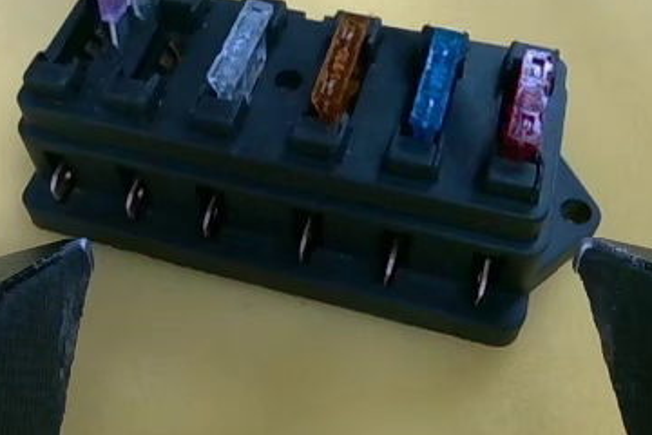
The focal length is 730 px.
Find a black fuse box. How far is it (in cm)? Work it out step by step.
Position in the image: (359, 216)
Endpoints: (28, 71), (598, 218)
Apparent size = √((598 − 28)² + (218 − 71)²) = 589 px
Real size ≈ 10.5 cm
Distance from the camera = focal length × real size ÷ apparent size = 730 × 10.5 ÷ 589 = 13.0 cm
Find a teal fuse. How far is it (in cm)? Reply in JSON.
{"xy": [446, 44], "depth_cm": 12.6}
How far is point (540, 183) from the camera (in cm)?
11.3
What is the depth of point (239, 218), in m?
0.132
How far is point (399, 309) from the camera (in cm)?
12.6
